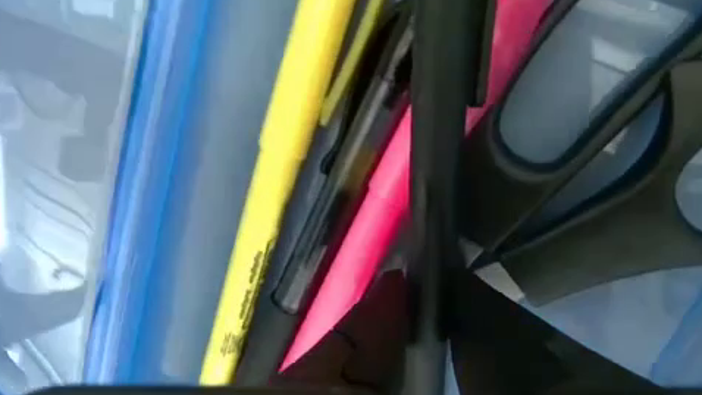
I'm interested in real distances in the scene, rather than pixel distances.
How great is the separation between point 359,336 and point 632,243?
0.05 m

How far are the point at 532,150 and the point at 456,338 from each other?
40mm

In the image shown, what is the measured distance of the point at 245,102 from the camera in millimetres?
109

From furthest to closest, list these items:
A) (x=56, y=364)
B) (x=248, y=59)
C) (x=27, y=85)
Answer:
(x=56, y=364) > (x=27, y=85) > (x=248, y=59)

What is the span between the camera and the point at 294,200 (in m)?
0.10

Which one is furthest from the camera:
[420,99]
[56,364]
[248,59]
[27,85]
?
[56,364]

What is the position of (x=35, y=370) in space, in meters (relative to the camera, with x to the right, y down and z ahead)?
(-0.097, 0.054, 0.151)

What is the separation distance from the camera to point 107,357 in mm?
139

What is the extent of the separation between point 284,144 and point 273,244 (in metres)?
0.02

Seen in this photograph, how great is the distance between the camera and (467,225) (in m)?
0.09

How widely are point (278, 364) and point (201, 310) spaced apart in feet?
0.10

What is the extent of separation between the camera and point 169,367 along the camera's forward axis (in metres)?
0.14

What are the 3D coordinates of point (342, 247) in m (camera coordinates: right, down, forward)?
(-0.001, 0.010, 0.095)

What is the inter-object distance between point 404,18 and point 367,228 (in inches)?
1.55

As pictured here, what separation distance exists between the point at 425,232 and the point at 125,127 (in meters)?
0.08

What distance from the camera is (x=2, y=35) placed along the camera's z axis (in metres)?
0.12

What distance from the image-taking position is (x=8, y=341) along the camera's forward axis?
0.15 meters

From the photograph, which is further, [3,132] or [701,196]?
[3,132]

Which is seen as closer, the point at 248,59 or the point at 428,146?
the point at 428,146

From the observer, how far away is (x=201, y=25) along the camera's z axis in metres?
0.11

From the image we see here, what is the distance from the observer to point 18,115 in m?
0.13

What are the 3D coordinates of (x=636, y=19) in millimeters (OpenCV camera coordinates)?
(51, -32, 82)

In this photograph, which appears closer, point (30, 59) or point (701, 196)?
point (701, 196)
